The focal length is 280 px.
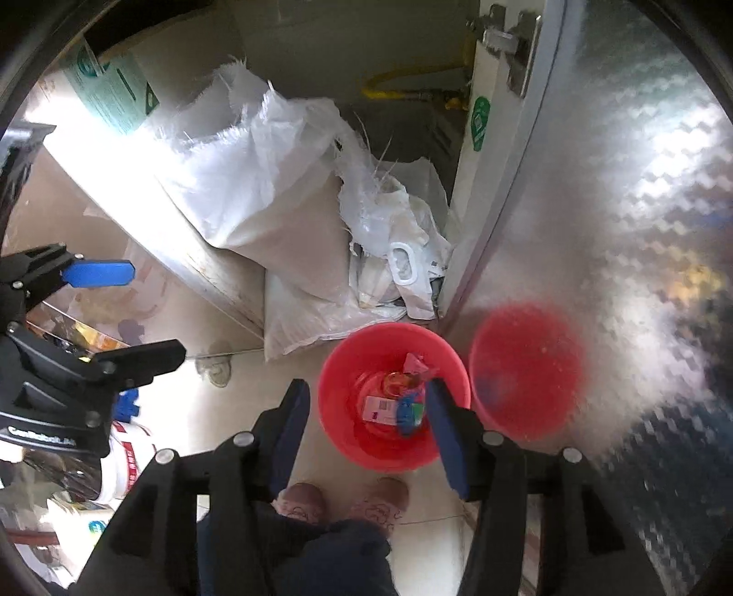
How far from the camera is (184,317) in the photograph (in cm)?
43.6

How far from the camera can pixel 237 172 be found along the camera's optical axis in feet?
0.767

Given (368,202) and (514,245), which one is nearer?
(514,245)

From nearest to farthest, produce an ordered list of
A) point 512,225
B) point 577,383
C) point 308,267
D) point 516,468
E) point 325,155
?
1. point 516,468
2. point 577,383
3. point 512,225
4. point 325,155
5. point 308,267

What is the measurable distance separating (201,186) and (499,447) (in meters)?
0.308

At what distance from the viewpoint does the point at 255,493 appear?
6.2 cm

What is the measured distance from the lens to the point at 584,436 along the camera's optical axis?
121 millimetres

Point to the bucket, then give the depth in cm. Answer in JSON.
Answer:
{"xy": [340, 404], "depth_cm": 48.9}

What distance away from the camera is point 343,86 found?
0.961 feet

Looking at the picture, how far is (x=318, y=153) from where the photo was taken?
23.8 cm

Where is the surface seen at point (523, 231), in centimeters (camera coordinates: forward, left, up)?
(18.1, -11.7, 6.1)

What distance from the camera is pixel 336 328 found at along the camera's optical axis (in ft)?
1.799

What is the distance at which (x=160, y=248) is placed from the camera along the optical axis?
0.833ft

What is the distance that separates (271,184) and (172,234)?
15.6cm

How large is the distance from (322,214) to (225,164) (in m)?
0.171

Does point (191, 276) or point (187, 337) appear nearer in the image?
point (191, 276)

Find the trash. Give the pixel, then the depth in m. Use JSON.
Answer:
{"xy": [394, 404], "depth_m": 0.570}

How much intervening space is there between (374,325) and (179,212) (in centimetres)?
32.6

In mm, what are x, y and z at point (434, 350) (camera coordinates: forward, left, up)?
(434, -105, -61)
